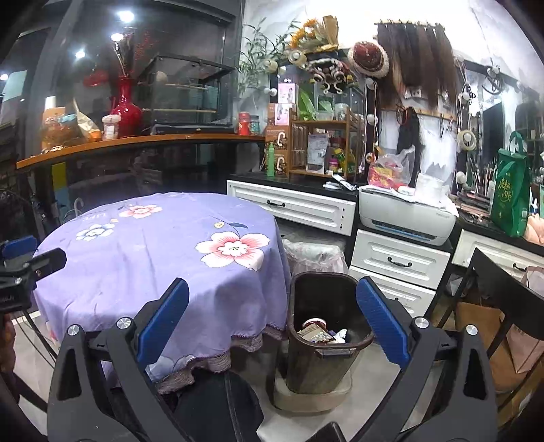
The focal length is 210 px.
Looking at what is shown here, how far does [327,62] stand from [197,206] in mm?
1002

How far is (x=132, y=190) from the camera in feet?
5.81

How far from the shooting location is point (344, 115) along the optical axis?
889mm

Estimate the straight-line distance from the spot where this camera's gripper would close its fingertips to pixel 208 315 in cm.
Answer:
21.6

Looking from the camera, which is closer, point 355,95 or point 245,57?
point 355,95

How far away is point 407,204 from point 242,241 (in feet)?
1.92

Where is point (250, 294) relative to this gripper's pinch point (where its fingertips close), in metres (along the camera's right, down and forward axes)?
(-0.042, 0.099, 0.232)

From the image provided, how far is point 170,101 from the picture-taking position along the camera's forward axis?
3.640 ft

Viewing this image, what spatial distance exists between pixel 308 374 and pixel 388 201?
24.62 inches

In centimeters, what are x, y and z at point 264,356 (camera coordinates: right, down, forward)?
(-3.7, 64.3, 83.1)

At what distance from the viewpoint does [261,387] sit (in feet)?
2.20

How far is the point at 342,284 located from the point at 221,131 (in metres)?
1.14

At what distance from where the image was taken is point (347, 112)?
865 millimetres

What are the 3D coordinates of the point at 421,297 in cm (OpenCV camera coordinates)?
(64.0, 33.6, 69.0)

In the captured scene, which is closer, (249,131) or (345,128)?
(345,128)

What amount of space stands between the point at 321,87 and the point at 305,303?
116.7 cm

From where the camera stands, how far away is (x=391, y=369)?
0.70m

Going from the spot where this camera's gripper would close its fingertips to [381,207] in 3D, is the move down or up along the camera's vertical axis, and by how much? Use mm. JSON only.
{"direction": "up", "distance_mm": 82}

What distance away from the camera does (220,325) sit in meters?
0.30

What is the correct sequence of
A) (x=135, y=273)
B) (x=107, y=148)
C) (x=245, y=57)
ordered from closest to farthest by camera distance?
(x=135, y=273), (x=107, y=148), (x=245, y=57)

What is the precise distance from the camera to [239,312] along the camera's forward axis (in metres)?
0.35

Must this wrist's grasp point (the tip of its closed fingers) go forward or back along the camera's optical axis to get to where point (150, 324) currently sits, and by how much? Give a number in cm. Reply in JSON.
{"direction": "back", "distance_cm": 6.0}

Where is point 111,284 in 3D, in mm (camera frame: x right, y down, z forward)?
(-273, 109, 263)

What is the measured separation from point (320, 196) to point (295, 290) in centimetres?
45.0

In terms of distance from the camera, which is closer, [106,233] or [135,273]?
[135,273]

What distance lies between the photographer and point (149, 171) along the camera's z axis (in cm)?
208.0

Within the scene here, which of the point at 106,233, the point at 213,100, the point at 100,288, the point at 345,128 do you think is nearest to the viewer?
the point at 100,288
